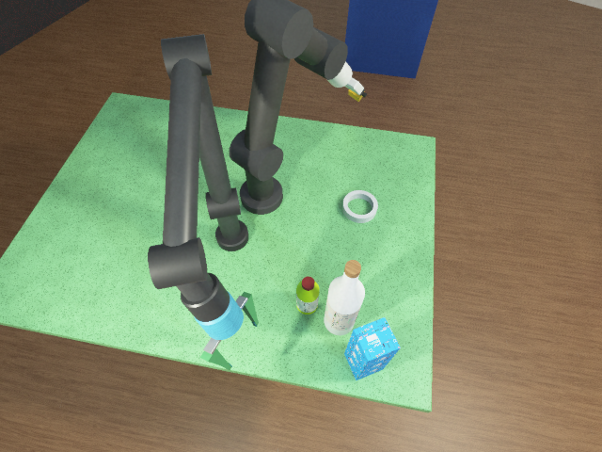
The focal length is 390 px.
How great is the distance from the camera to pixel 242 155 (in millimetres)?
991

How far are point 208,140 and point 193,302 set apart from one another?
0.341 metres

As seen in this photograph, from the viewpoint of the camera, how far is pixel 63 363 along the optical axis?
5.513ft

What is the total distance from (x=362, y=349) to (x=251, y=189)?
546mm

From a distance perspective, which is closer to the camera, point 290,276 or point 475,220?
point 290,276

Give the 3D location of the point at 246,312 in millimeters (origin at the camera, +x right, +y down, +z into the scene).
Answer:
(-109, 173, 792)

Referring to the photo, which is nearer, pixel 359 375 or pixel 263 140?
pixel 359 375

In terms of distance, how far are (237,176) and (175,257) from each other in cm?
67.9

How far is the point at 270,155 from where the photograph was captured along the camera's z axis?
98.0 cm

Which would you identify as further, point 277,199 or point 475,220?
point 475,220

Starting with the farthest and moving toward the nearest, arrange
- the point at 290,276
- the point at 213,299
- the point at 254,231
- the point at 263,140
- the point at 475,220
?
the point at 475,220
the point at 254,231
the point at 290,276
the point at 263,140
the point at 213,299

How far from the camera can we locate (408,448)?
151.7 centimetres

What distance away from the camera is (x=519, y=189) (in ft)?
7.176

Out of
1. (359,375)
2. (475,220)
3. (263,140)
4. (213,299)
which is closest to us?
(213,299)

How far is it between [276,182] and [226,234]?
0.236 m

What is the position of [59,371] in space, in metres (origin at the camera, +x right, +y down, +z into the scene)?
(-1.018, 0.613, 1.662)

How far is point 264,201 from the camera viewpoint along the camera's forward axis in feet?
3.731

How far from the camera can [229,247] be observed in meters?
1.063

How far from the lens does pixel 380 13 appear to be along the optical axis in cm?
236.4

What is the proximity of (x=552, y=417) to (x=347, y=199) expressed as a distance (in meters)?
1.286

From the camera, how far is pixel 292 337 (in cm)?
96.2

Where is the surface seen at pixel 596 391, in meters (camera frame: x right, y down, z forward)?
(1.226, 0.684, 1.631)

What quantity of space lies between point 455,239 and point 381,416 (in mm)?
945
